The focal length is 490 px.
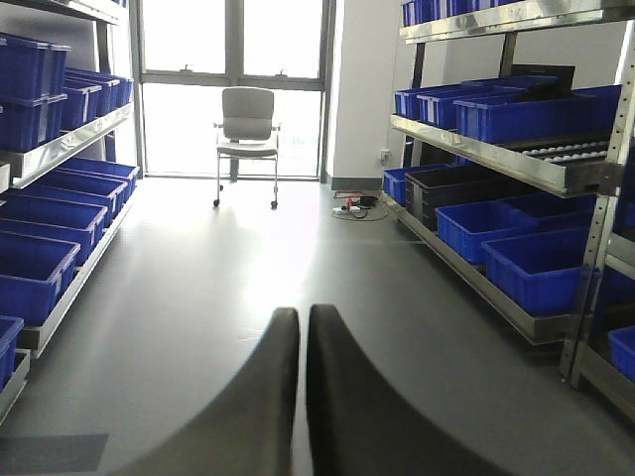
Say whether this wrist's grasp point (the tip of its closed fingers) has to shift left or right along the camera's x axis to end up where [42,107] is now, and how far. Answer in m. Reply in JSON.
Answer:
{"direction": "left", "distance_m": 0.785}

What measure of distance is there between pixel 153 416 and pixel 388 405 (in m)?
1.583

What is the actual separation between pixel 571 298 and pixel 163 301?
63.44 inches

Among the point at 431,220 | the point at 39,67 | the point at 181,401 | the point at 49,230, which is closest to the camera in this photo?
the point at 39,67

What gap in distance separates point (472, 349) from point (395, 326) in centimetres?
31.1

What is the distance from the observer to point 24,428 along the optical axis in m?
1.408

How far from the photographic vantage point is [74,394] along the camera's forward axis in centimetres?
155.9

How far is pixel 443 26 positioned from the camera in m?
2.474

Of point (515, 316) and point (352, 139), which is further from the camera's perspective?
point (352, 139)

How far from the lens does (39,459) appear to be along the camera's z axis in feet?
4.279

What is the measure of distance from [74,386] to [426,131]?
6.620 feet

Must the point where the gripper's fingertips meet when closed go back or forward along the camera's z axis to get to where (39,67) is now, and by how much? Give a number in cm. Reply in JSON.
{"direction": "forward", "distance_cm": 125.3}

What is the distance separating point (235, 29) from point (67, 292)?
313.3 centimetres

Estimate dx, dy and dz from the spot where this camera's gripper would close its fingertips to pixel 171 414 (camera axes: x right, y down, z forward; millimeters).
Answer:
(-409, 564, 1364)

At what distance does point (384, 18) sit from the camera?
12.861 feet

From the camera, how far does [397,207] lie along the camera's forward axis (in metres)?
3.128

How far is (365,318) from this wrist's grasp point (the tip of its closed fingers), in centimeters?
203.9

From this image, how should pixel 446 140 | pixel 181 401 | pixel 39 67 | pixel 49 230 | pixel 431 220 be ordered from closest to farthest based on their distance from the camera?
pixel 39 67, pixel 181 401, pixel 49 230, pixel 446 140, pixel 431 220

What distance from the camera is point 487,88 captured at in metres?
2.690

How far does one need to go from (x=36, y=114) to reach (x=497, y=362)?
1.734 m

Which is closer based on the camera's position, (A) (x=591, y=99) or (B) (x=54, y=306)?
(B) (x=54, y=306)

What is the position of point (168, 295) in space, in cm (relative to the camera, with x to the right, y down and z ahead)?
(-63.1, 35.7, 223.1)

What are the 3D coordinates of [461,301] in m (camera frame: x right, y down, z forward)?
(0.703, 0.391, 2.251)

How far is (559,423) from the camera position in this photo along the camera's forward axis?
1510 mm

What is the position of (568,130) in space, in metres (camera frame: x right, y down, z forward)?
(1.042, -0.345, 1.988)

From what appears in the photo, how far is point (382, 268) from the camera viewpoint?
8.586ft
